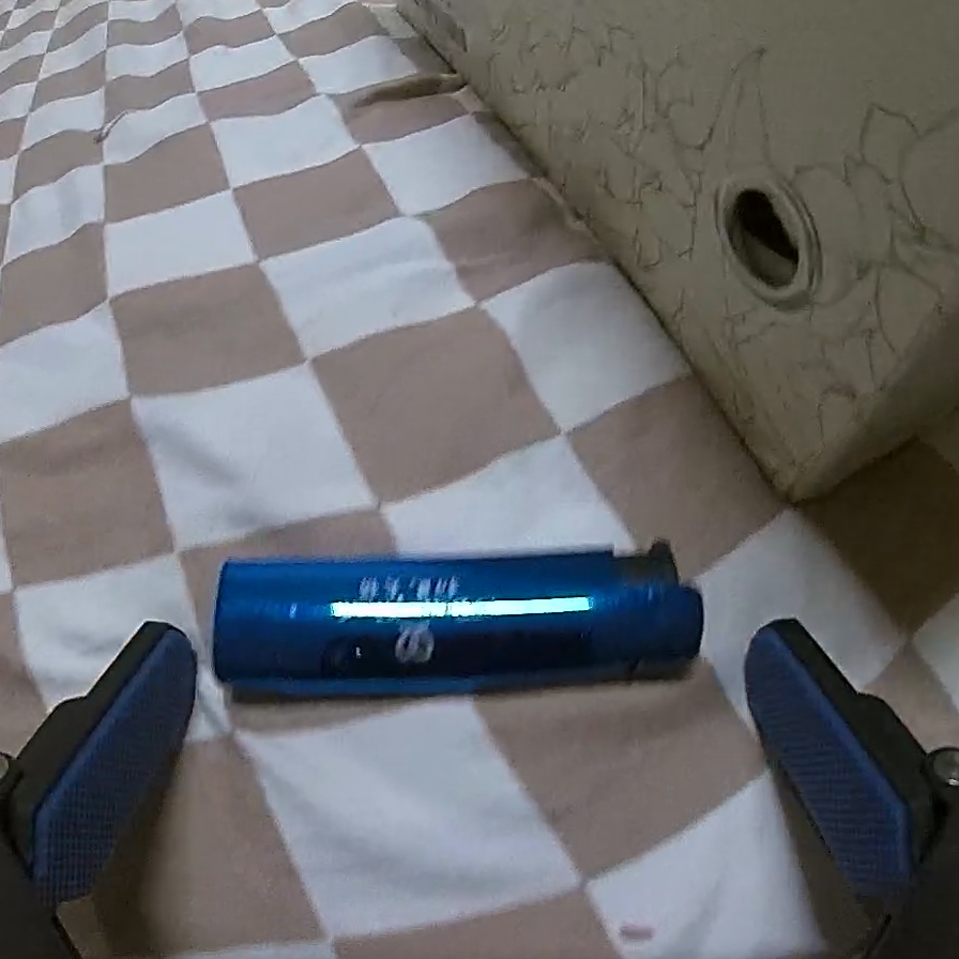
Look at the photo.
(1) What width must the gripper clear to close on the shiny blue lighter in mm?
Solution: roughly 22 mm
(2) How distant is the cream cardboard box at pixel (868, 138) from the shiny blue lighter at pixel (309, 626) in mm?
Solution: My estimate is 107 mm.
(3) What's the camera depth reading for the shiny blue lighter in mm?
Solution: Maybe 97 mm.
